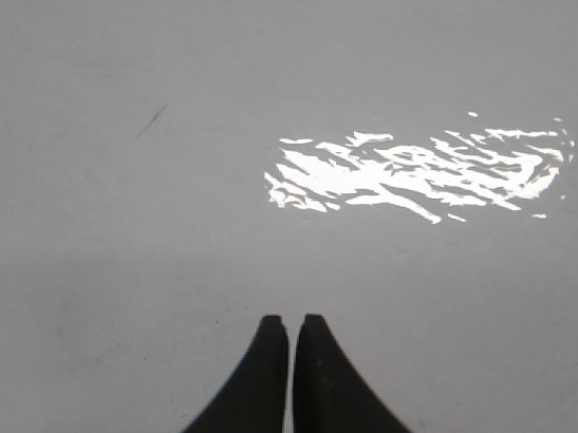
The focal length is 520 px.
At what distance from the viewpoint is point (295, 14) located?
222mm

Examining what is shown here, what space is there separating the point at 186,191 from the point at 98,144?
3.8 cm

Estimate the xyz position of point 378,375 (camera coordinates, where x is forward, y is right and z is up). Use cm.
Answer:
(17.8, 3.0, -5.4)

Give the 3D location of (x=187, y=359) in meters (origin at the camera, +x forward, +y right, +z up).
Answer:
(0.175, -0.034, -0.048)

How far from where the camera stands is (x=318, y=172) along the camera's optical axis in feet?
0.665

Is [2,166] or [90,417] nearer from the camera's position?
[90,417]

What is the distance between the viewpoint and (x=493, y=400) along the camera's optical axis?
0.178 m

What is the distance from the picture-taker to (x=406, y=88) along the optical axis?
216 millimetres

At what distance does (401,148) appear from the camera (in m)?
0.208

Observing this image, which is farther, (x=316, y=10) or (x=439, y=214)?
(x=316, y=10)

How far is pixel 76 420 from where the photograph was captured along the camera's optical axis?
167 millimetres

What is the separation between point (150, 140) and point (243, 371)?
0.438ft

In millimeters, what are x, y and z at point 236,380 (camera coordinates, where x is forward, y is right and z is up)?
(85, -9, -26)

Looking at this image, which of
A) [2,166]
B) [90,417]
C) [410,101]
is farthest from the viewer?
[410,101]

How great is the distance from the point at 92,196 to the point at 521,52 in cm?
18.8

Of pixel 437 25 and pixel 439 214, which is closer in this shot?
pixel 439 214

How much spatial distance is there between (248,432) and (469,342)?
133 millimetres

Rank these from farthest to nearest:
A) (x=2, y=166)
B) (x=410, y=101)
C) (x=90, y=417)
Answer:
(x=410, y=101)
(x=2, y=166)
(x=90, y=417)

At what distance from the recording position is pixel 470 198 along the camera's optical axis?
0.203 meters

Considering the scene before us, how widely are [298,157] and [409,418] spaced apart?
10.1cm

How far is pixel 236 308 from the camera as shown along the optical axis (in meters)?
0.182

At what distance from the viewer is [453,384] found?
0.179 meters
